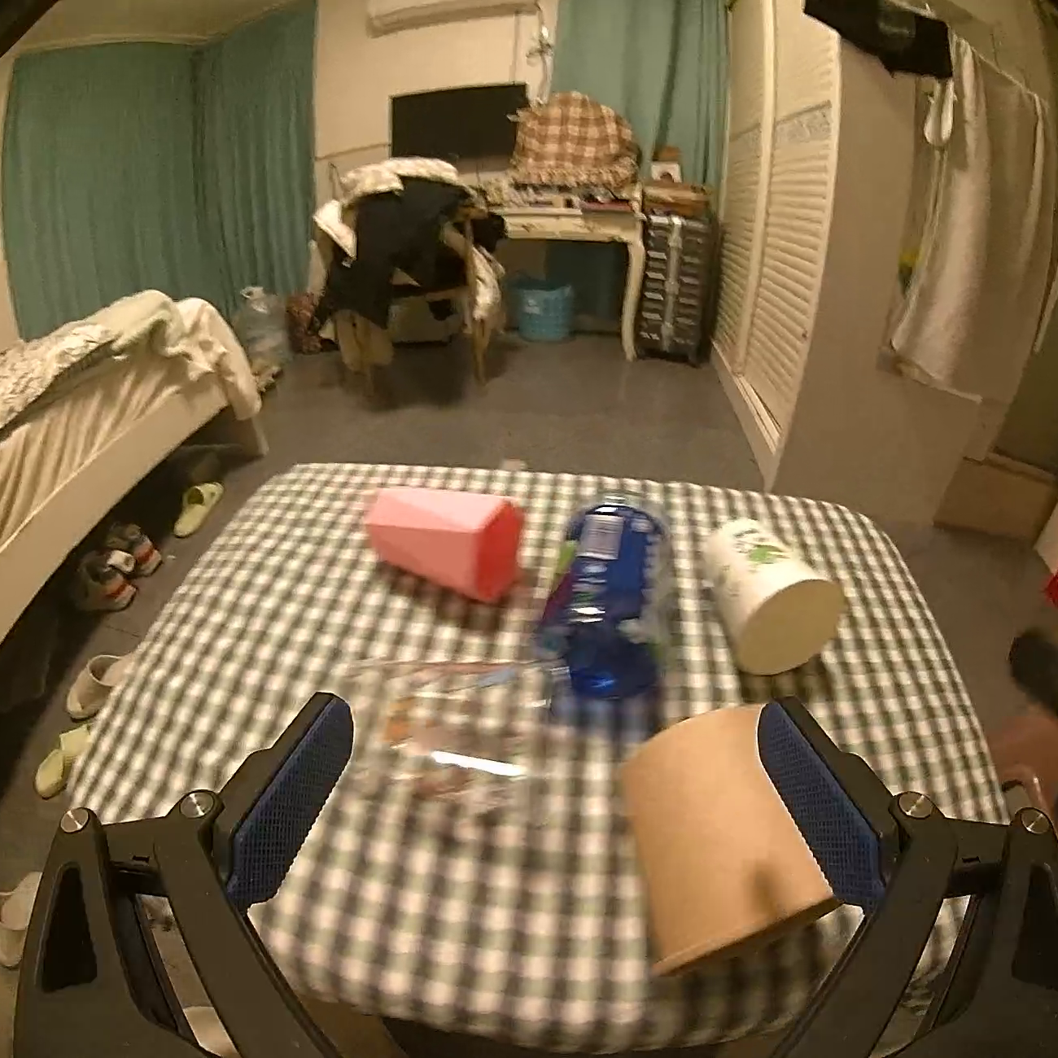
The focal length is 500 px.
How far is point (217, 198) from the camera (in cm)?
212.2
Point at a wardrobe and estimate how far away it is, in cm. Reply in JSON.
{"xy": [784, 245], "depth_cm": 126.1}
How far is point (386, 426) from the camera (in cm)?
166.6
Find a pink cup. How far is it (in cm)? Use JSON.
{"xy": [447, 541], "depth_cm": 28.9}
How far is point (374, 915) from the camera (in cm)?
16.8
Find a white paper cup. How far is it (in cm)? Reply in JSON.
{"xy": [772, 597], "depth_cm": 24.4}
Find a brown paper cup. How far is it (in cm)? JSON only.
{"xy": [723, 830], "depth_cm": 14.2}
